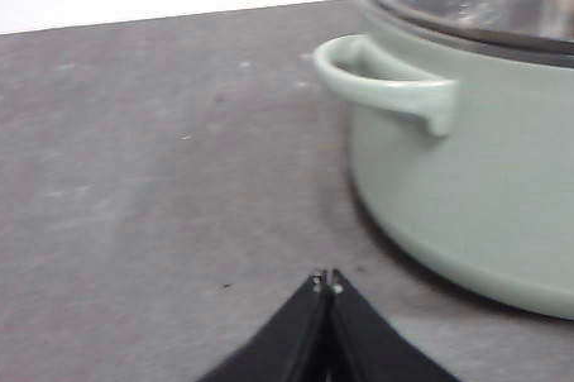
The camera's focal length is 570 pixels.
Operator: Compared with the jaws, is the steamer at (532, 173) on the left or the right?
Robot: right
